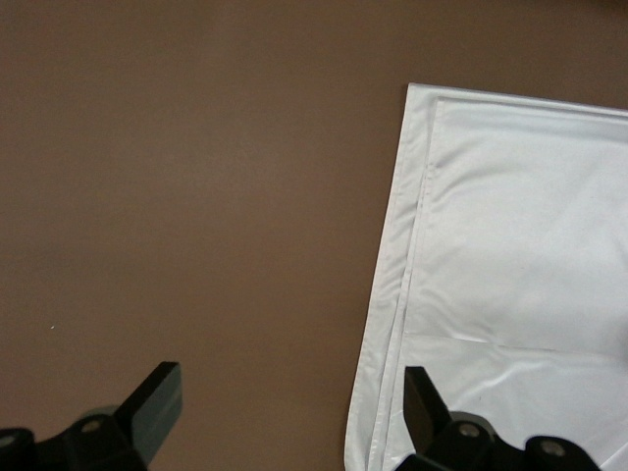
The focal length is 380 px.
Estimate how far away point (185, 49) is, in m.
0.576
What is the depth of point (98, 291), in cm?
62.0
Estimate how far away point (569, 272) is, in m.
0.557
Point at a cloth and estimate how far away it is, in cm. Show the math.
Pixel: (500, 291)
Edge pixels: (486, 93), (486, 417)
Apparent size = 417 - 93 = 324 px
Real size: about 48.8 cm
Depth = focal length * real size / apparent size = 380 * 48.8 / 324 = 57.2 cm
